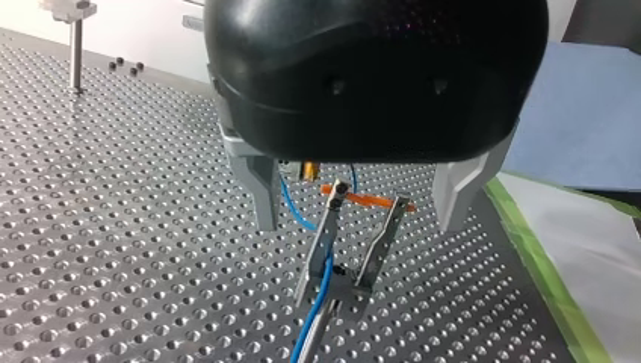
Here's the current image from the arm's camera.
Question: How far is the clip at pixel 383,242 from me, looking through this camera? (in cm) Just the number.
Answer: 18.8

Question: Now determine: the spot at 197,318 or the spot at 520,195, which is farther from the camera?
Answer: spot at 520,195

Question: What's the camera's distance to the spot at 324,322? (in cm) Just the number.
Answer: 21.1

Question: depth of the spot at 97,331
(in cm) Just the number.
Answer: 28.4

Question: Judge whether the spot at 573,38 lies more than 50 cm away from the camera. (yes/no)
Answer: yes

